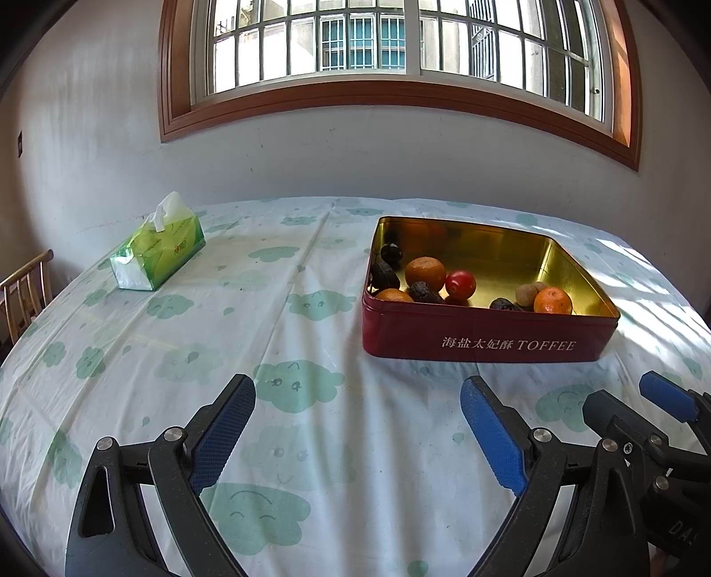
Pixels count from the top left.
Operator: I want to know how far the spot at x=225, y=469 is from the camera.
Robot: Around 12.6 centimetres
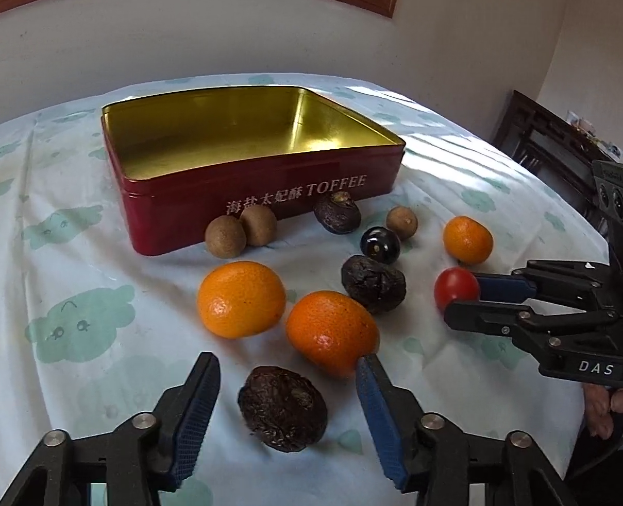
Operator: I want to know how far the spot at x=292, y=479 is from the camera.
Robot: Around 10.2 centimetres
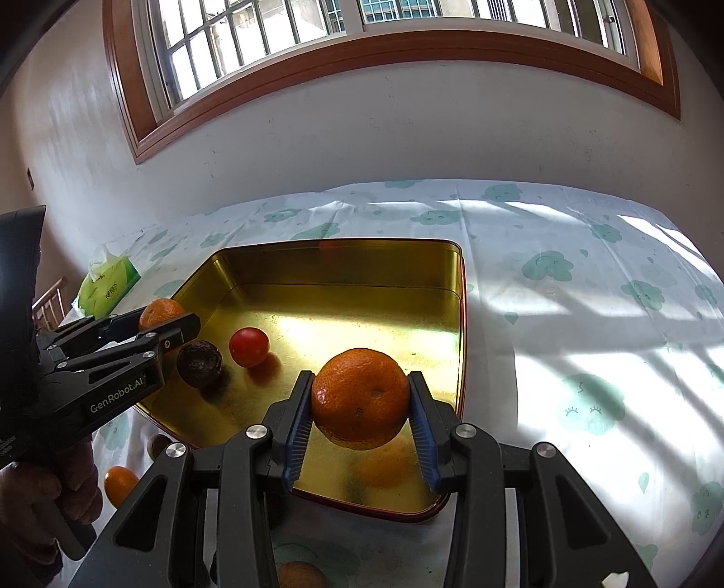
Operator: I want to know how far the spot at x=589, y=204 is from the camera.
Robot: Around 29.8 centimetres
